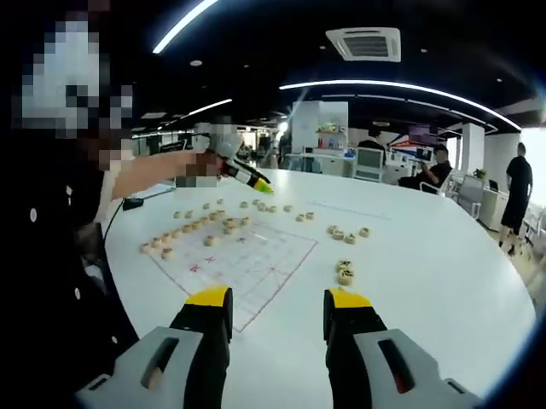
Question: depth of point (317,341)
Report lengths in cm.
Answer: 15.0 cm

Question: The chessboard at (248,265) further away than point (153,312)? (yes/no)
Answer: yes

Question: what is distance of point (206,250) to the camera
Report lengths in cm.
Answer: 31.9 cm

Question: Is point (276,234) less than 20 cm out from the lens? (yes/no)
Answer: no

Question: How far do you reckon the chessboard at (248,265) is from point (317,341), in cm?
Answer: 17.0 cm

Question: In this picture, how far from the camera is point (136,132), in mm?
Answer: 4361 mm

